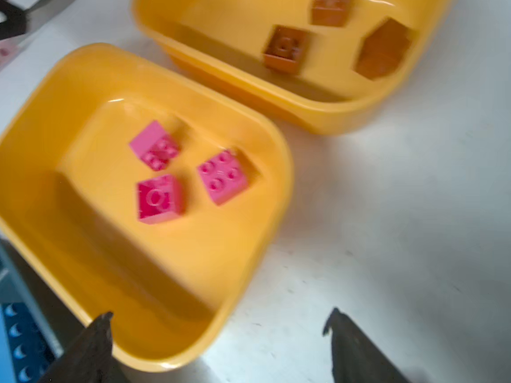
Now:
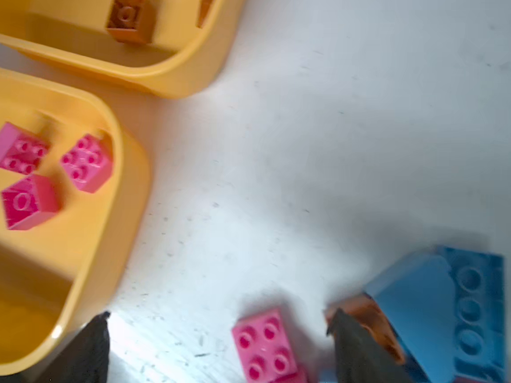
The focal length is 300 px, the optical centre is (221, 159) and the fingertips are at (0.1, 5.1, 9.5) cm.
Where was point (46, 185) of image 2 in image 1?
[178, 187]
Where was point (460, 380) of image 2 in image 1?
out of view
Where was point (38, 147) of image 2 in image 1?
[173, 148]
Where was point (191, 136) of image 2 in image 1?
[326, 174]
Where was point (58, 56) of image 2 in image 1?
[227, 71]
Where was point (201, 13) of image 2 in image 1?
[360, 58]
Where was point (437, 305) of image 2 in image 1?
out of view
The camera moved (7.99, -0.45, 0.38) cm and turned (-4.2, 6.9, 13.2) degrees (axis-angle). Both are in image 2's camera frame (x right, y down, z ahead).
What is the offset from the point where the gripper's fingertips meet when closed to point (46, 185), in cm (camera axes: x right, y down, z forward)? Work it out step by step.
In image 1: (178, 187)
Lens distortion: small
Corrected for the turn = (178, 187) rotated by (4.2, -6.9, -13.2) degrees = (146, 179)
Disparity in x = 146 - 46 = 100 px
Pixels from centre = 146 - 221 = -75 px
Depth = (focal length · move right - pixels from centre · move ahead) / disparity = (300 · 7.99 - (-75) · 0.38) / 100 = (2397 - (-28.5)) / 100 = 2425.5 / 100 = 24.3 cm
Right of the camera ≈ -14.2 cm
Down from the camera ≈ 1.9 cm
Offset = (right, down, depth) - fingertips = (-14.2, 1.9, 24.3) - (0.1, 5.1, 9.5) = (-14.3, -3.2, 14.8) cm
Between the fingers? no
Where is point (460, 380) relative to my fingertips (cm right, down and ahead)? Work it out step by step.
In image 1: out of view, so can't triangulate
Depth ≈ 16.7 cm
Right of the camera ≈ 13.4 cm
Down from the camera ≈ 11.5 cm
Offset = (right, down, depth) - fingertips = (13.4, 11.5, 16.7) - (0.1, 5.1, 9.5) = (13.3, 6.4, 7.2) cm
Between the fingers? no
